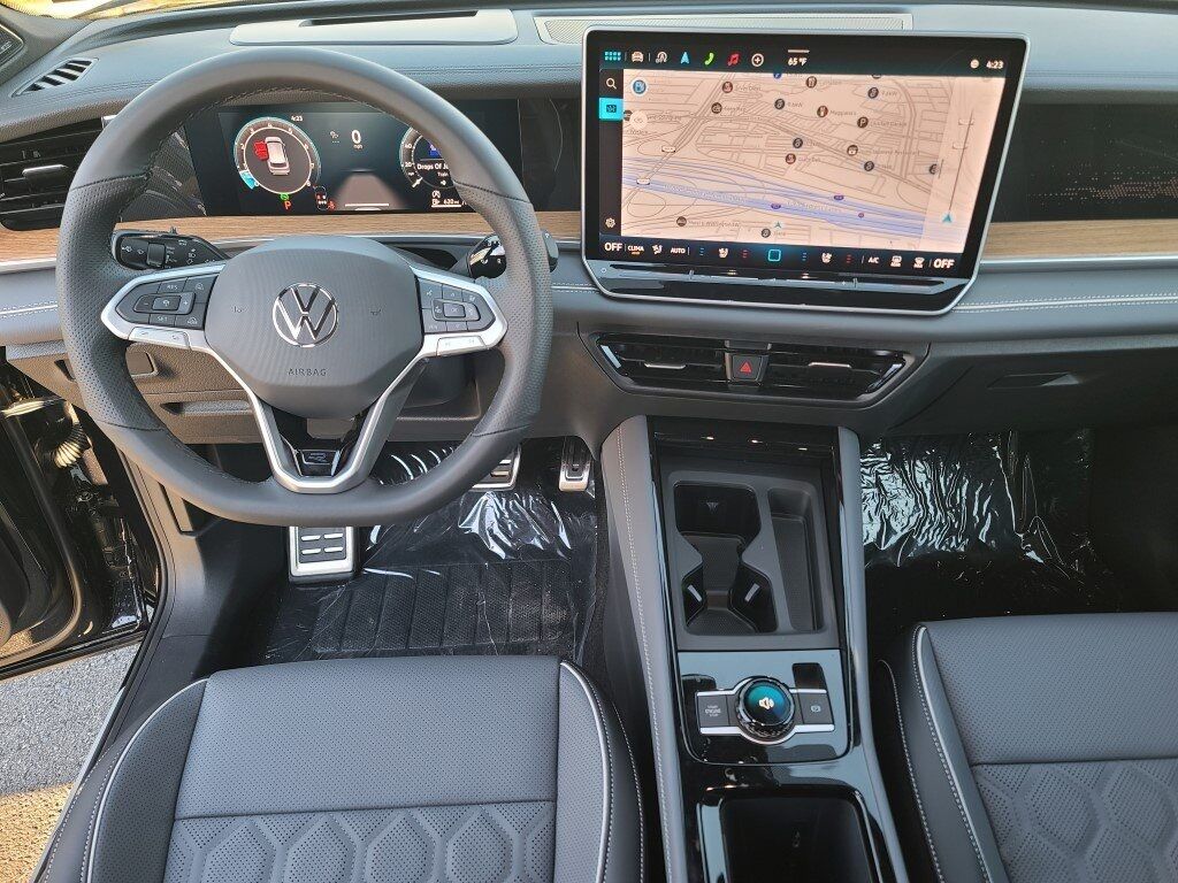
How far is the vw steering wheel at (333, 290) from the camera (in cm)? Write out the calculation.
Endpoints: (55, 287), (552, 287)
Real size ≈ 38.3 cm
Apparent size = 552 - 55 = 497 px
Focal length ≈ 850 px
Depth = focal length · real size / apparent size = 850 · 38.3 / 497 = 65.5 cm
